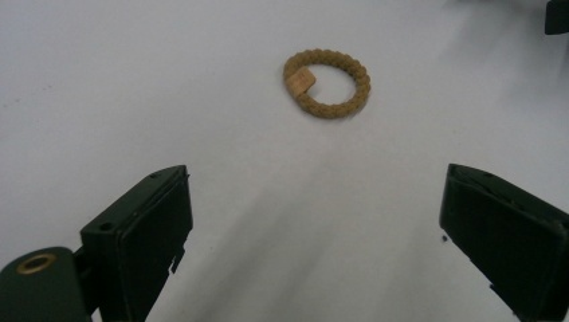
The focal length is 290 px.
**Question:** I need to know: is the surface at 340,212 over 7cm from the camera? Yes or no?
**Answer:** yes

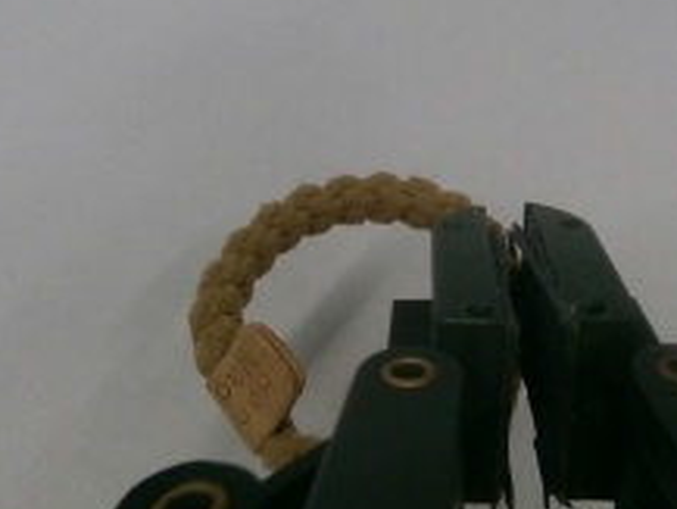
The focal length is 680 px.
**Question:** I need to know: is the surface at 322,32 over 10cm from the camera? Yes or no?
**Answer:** yes

